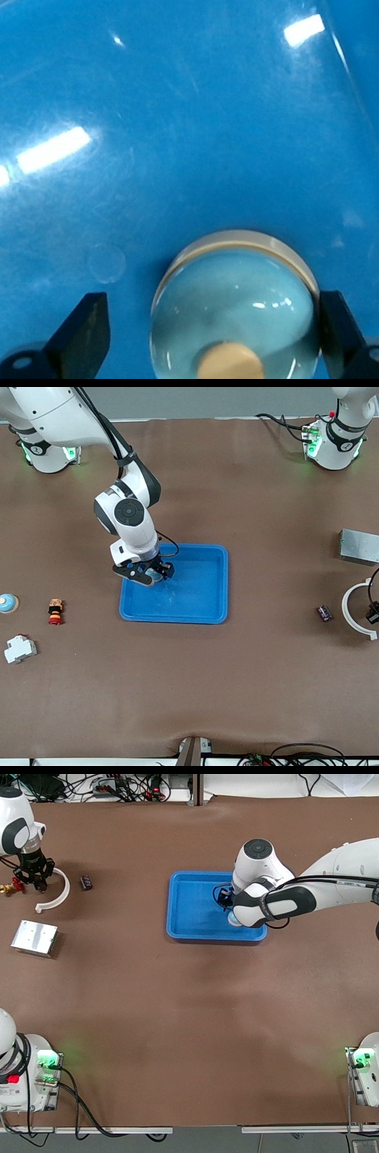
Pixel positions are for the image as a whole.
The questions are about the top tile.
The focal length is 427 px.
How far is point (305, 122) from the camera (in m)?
0.158
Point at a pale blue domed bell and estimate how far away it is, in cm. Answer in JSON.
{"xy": [232, 318], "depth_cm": 13.3}
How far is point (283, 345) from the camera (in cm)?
13.4
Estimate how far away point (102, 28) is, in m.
0.159
